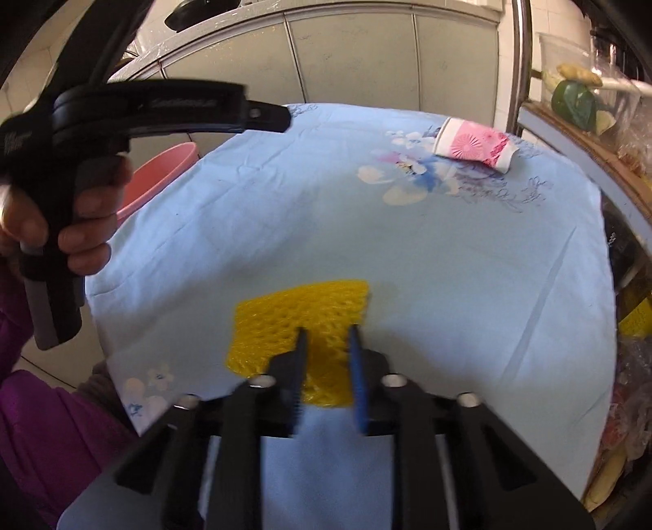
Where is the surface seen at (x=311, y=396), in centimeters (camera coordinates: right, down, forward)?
(-0.7, 6.0, 10.8)

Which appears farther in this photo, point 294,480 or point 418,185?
point 418,185

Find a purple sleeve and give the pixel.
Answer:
(53, 440)

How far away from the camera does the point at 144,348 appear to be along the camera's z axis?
0.15m

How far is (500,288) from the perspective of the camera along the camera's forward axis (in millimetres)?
133

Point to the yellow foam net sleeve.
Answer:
[301,314]

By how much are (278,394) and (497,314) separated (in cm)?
12.8

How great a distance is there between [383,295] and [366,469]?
9.9 centimetres

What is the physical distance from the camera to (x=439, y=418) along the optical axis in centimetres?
6.5

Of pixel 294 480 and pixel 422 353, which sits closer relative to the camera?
pixel 294 480

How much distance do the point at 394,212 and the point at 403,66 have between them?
0.76m

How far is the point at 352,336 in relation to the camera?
0.356 feet

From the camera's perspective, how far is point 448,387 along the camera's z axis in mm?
107

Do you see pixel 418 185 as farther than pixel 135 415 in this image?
Yes

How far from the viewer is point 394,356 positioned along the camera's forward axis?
123 millimetres

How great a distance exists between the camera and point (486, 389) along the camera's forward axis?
0.329ft

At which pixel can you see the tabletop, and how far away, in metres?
[448, 265], 0.151 metres

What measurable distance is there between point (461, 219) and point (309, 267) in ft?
0.41

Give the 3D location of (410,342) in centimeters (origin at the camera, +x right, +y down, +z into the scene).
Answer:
(4.5, 3.9, 12.6)

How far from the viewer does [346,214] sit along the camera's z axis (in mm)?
198
